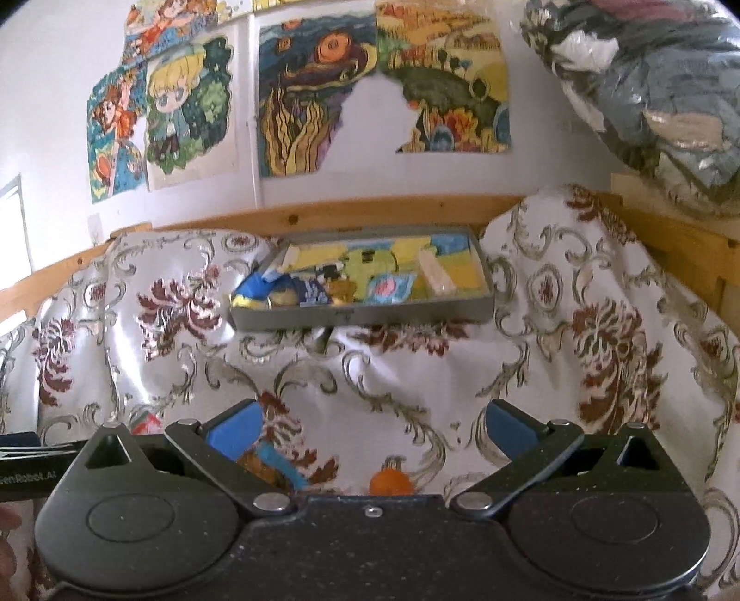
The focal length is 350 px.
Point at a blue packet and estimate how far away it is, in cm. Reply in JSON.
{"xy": [386, 289], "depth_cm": 45.0}
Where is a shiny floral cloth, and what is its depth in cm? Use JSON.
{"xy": [595, 339], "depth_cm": 30.0}
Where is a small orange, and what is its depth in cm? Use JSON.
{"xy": [389, 482], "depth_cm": 26.0}
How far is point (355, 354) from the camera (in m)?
0.349
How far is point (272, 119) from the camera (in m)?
0.618
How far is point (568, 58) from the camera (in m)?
0.352
